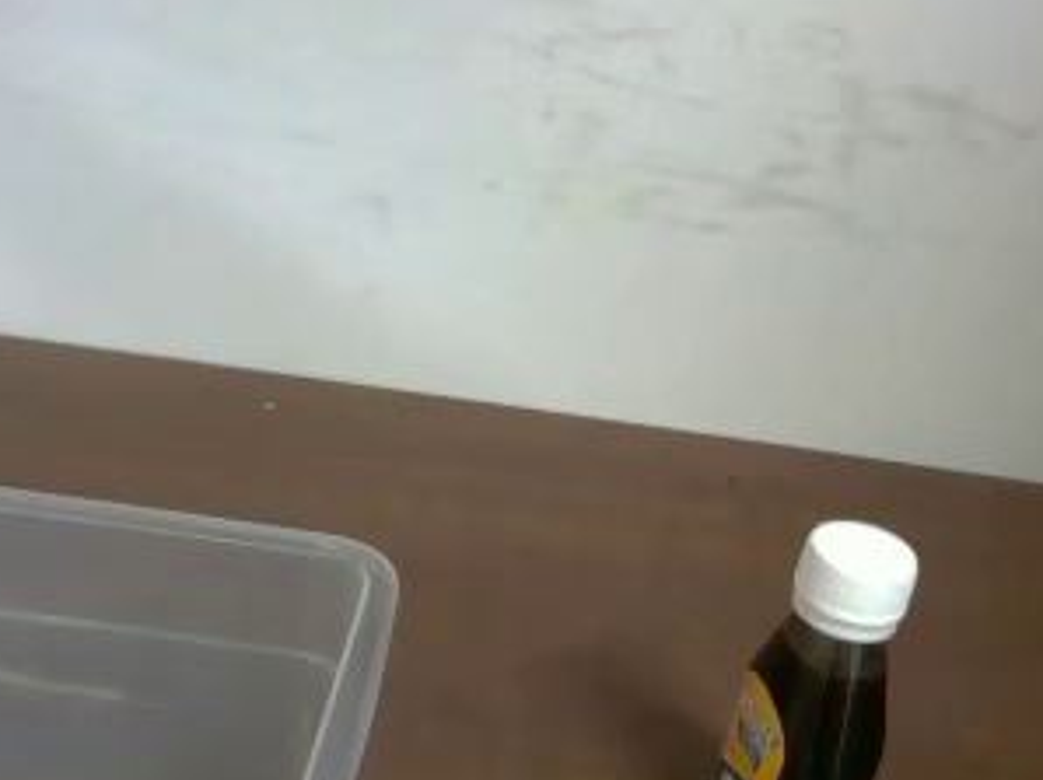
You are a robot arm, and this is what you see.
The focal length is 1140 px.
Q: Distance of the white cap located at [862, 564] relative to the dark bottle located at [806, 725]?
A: 4.8 cm
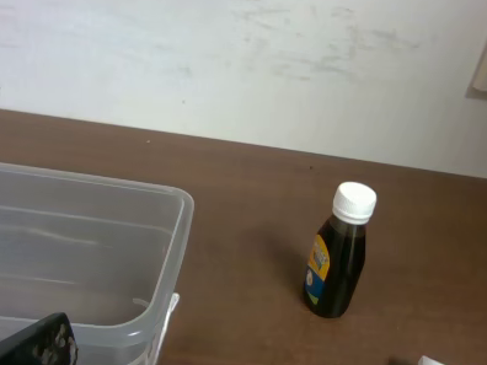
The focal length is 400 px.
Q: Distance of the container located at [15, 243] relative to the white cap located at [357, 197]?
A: 25.7 cm
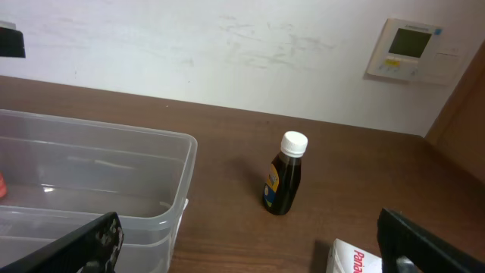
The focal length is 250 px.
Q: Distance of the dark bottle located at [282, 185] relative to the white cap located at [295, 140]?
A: 6.2 cm
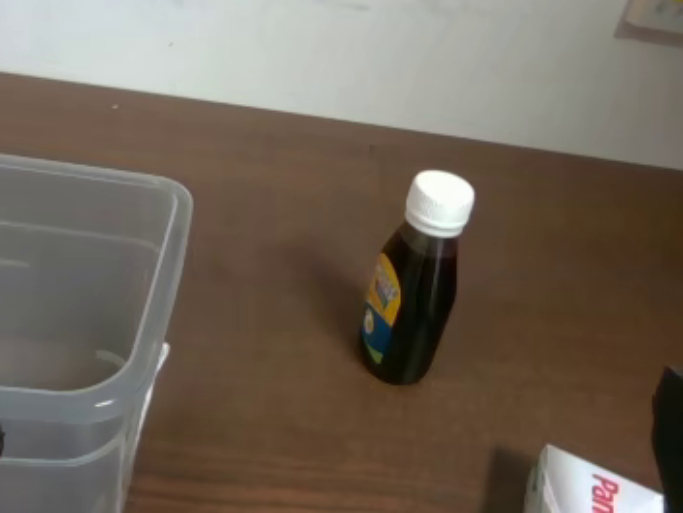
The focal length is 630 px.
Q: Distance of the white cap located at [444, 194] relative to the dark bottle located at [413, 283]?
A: 4.8 cm
